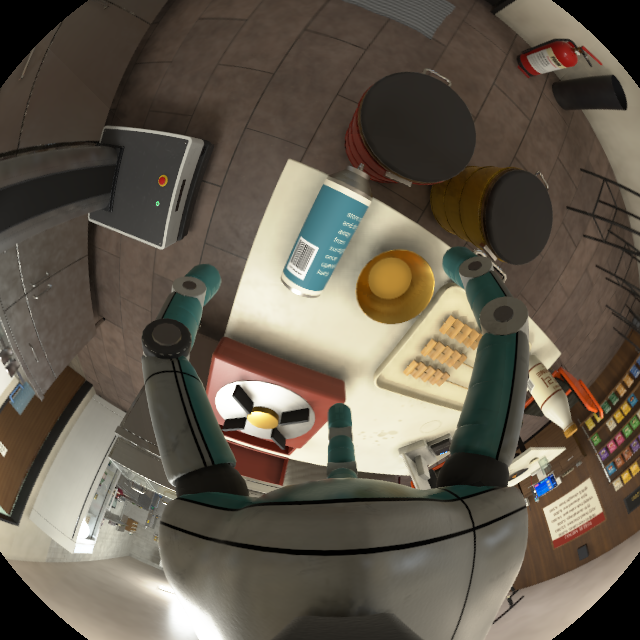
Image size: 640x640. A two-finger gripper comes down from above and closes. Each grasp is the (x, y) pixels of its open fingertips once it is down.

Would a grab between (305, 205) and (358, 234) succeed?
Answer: Yes

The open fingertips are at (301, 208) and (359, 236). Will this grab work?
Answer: Yes

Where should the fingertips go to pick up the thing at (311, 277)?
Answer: [[297, 217], [355, 244]]

